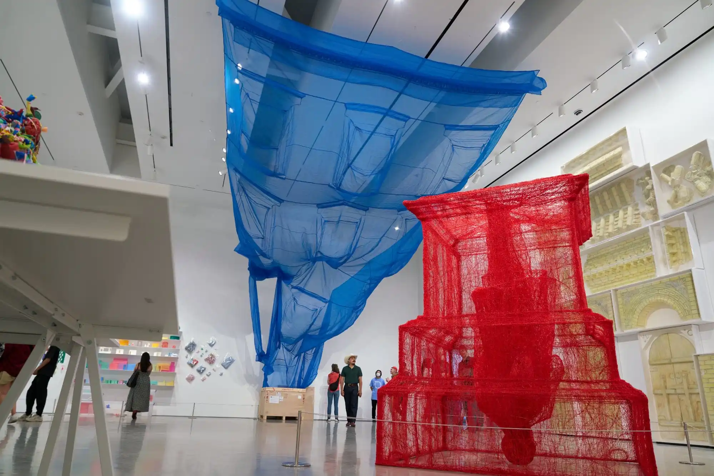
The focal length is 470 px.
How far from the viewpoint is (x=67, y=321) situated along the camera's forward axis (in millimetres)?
1481

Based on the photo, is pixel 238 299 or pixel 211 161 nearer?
pixel 211 161

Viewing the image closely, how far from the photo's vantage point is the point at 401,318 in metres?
13.1

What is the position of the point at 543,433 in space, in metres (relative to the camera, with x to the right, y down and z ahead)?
(1.23, 1.29, 3.11)

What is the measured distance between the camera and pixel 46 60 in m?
6.55

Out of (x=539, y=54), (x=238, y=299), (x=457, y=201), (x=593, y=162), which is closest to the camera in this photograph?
(x=457, y=201)

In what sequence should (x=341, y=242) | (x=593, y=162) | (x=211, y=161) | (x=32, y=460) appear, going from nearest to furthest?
(x=32, y=460), (x=341, y=242), (x=593, y=162), (x=211, y=161)

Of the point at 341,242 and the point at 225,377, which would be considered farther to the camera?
the point at 225,377

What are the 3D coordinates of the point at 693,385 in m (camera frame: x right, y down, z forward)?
(4.17, 1.83, 5.83)

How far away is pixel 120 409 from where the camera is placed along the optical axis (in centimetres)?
889

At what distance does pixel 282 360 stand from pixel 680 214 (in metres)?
6.08

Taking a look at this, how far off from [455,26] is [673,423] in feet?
18.8

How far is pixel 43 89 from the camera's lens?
7199mm

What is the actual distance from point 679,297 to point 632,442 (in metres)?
4.14

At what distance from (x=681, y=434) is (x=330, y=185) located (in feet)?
17.4

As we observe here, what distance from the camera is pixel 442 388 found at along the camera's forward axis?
3.36 metres

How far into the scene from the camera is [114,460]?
110 inches

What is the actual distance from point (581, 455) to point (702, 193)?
4.65m

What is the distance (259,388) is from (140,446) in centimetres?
775

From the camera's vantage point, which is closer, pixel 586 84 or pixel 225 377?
pixel 586 84

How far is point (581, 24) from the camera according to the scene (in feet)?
19.9

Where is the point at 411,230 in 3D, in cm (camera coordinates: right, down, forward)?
(63, -9, 552)

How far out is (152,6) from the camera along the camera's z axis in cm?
585
